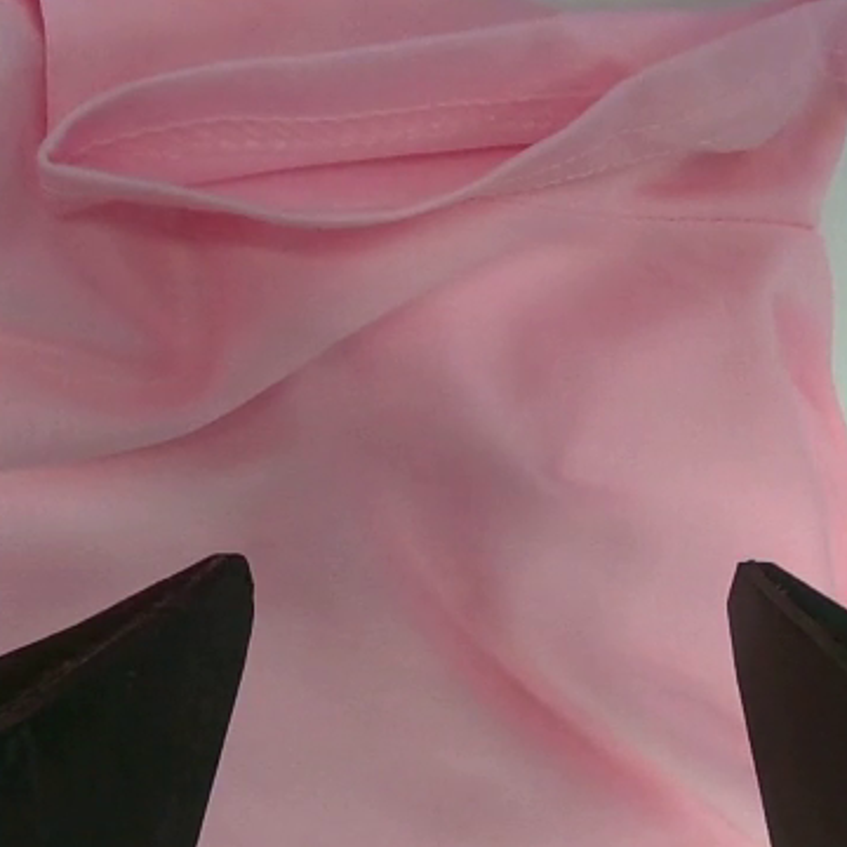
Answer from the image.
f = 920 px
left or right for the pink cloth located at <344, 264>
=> Measured against the claw, the pink cloth located at <344, 264> lies left.
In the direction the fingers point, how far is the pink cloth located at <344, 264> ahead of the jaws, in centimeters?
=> Looking down the gripper's axis, the fingertips are behind the pink cloth located at <344, 264> by 6.0cm.
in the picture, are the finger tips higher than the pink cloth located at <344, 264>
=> No.
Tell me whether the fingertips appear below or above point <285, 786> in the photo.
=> In the photo, the fingertips are above point <285, 786>.
